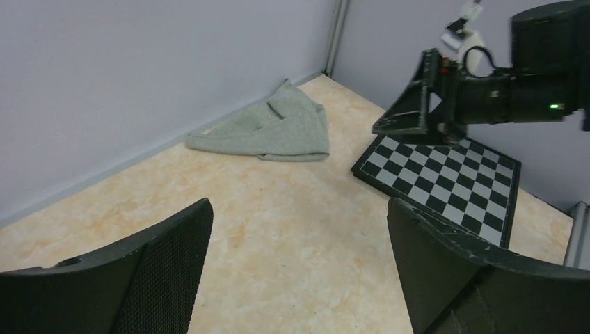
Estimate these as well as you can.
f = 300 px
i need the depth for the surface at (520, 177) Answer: 681mm
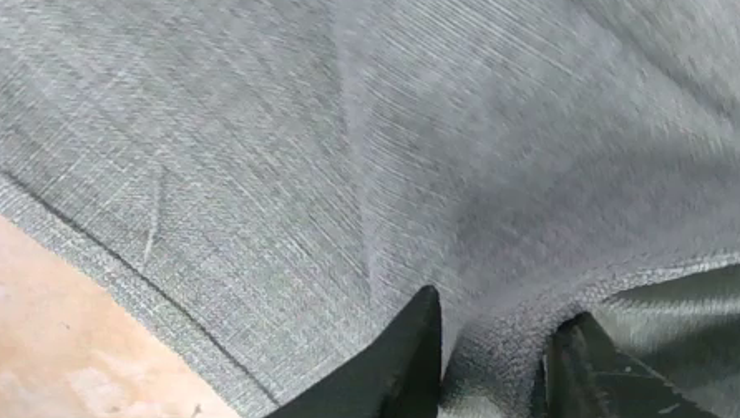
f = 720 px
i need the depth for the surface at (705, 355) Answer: 158mm
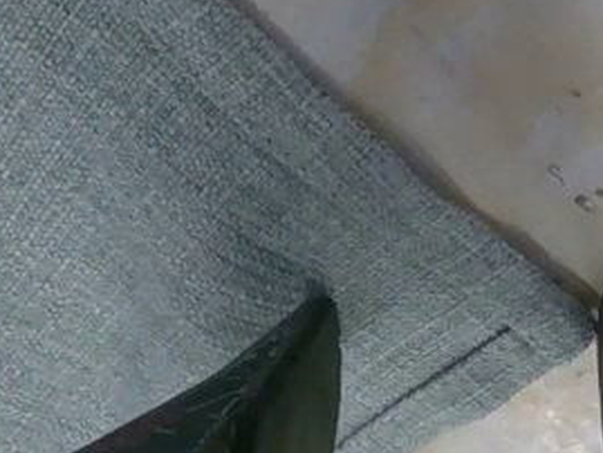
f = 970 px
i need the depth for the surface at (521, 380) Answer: 158mm
